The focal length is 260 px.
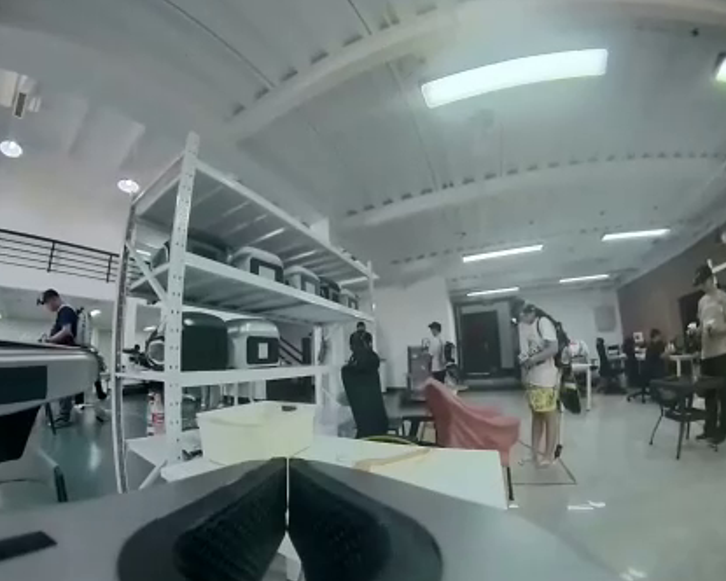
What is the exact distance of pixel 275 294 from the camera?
1401 mm

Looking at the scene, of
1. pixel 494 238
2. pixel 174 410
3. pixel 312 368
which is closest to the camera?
pixel 174 410

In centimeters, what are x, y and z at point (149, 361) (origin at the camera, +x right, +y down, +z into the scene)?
(-83.6, 26.6, 79.7)

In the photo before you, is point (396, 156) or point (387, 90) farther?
point (396, 156)

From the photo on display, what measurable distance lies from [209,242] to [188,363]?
56.3 cm

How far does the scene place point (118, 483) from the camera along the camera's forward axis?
66.1cm

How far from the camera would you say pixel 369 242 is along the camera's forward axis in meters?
4.238

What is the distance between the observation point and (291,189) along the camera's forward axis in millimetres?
2621

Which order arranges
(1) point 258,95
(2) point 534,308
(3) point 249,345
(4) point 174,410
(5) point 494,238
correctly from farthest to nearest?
(5) point 494,238, (2) point 534,308, (1) point 258,95, (3) point 249,345, (4) point 174,410

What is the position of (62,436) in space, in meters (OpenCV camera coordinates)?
(-2.871, 1.374, 1.245)

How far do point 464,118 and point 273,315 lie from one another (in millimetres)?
2241

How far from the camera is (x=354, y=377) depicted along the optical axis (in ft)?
5.444

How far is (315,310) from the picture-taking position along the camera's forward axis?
1864mm

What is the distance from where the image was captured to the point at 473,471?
61.7 centimetres

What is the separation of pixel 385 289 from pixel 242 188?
496.4 centimetres

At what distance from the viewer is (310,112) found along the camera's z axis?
6.085 feet

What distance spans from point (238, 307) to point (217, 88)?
155.6 centimetres

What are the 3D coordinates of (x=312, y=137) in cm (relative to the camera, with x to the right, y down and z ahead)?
(-37.0, -130.2, 209.5)

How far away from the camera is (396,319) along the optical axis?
577.5 cm

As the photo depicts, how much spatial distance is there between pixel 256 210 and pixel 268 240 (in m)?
0.359

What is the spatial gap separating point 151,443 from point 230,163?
2245 mm

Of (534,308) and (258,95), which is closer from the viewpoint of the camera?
(258,95)

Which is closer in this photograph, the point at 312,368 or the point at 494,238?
the point at 312,368
